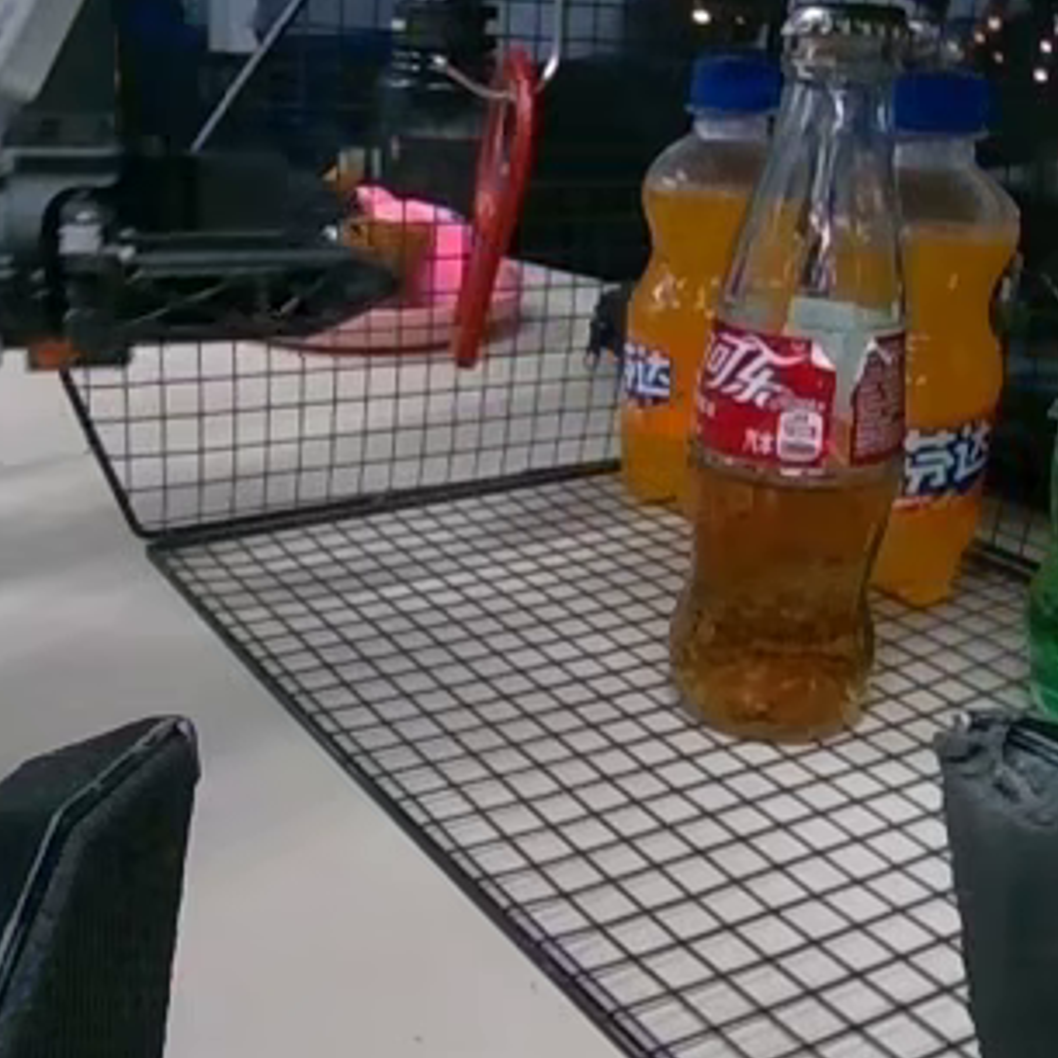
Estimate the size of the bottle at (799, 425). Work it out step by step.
Actual size ≈ 17.4 cm
Endpoints: (765, 741), (841, 51)
Size in the image = sqrt((841 - 765)^2 + (741 - 51)^2) = 694 px
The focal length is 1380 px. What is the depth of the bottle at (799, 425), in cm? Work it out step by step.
Distance from the camera = focal length * actual size / size in the image = 1380 * 17.4 / 694 = 34.6 cm
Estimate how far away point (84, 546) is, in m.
0.49
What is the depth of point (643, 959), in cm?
28.5
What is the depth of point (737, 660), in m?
0.37
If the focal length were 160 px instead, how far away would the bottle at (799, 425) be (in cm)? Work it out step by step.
Distance from the camera = focal length * actual size / size in the image = 160 * 17.4 / 694 = 4.0 cm
